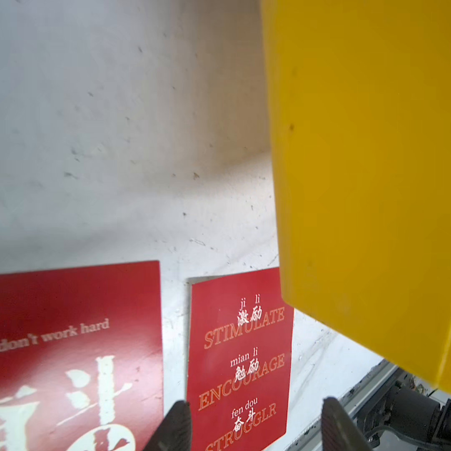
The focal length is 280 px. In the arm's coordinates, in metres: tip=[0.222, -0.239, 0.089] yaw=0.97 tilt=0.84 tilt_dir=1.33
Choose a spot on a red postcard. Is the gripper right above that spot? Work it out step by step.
Red postcard: pixel (241, 316)
Spot straight below the gripper: (152, 337)
Gap right in the picture ≈ 0.062 m
Gap up in the picture ≈ -0.009 m, after correcting for the viewing angle (in raw pixels, the point is above the landing spot)
Picture right, in the arm's axes = (cos(yaw), sin(yaw)) = (cos(0.97), sin(0.97)) = (0.565, 0.825)
Picture up, in the arm's axes = (-sin(yaw), cos(yaw)) = (-0.825, 0.565)
Move = gap right * picture right + gap up * picture up = 0.062 * (0.565, 0.825) + (-0.009) * (-0.825, 0.565) = (0.042, 0.046) m
Goal = tip + move = (0.222, -0.239) + (0.042, 0.046) = (0.264, -0.193) m
Length of the move = sqrt(0.042^2 + 0.046^2) = 0.062 m
Lined up (within 0.02 m)? 0.062 >= 0.02, so no
